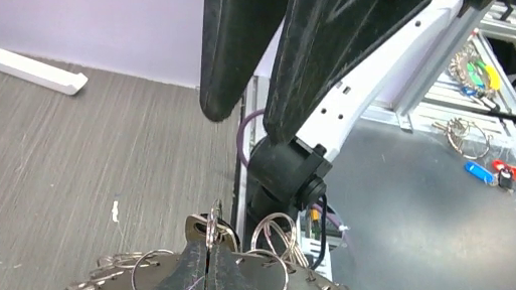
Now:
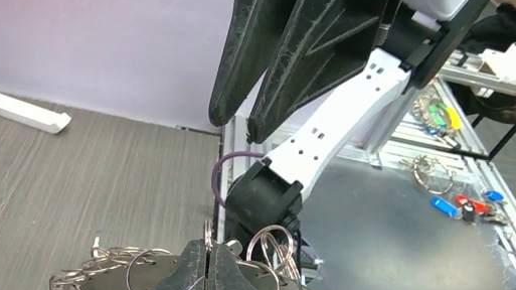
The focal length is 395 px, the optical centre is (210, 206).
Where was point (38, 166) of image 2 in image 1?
[55, 128]
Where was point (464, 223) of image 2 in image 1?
[500, 189]
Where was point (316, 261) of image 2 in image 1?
[341, 227]
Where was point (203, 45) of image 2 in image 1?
out of view
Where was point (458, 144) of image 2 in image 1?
[496, 106]
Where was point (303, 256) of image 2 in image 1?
[328, 223]
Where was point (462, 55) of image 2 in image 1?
[506, 8]
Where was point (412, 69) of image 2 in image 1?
moved
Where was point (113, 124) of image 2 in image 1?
[130, 84]
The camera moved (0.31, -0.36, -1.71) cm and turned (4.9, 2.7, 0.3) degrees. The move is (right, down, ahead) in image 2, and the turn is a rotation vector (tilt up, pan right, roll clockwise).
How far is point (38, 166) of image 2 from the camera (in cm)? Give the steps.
Match in image 1: (55, 128)
Lens distortion: small
With the camera's turn undone = (55, 128) rotated by (-4.9, -2.7, -0.3) degrees = (35, 162)
Shift in y = 162 - 166 = -4 px, too small to triangulate
Depth ≈ 58.9 cm
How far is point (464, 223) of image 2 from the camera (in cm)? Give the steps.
Match in image 1: (500, 189)
Lens distortion: small
With the camera's turn undone = (500, 189) rotated by (-4.9, -2.7, -0.3) degrees = (472, 221)
Shift in x = 472 - 464 = 8 px, too small to triangulate
Depth ≈ 69.4 cm
